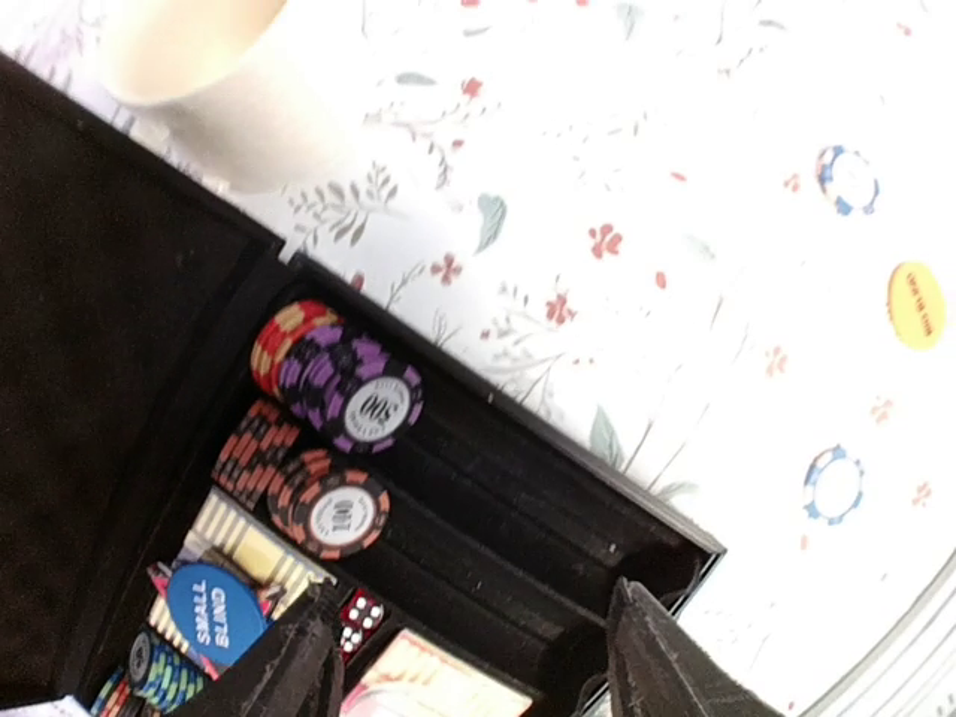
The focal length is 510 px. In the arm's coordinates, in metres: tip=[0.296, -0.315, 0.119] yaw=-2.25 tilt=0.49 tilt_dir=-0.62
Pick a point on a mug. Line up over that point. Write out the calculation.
Mug: at (254, 85)
Spot straight below the gripper: (485, 493)
Error right in the image ≈ -0.074 m
Error up in the image ≈ 0.142 m
Image right, in the arm's axes = (cos(yaw), sin(yaw)) = (cos(-2.25), sin(-2.25)) = (-0.628, -0.778)
Image up, in the arm's axes = (-sin(yaw), cos(yaw)) = (0.778, -0.628)
Move = error right × image right + error up × image up = -0.074 × (-0.628, -0.778) + 0.142 × (0.778, -0.628) = (0.157, -0.032) m
Target = tip + move = (0.296, -0.315) + (0.157, -0.032) = (0.453, -0.347) m
Distance to move = √(0.157² + (-0.032)²) = 0.160 m
Already lined up (within 0.02 m)? 0.160 ≥ 0.02, so no
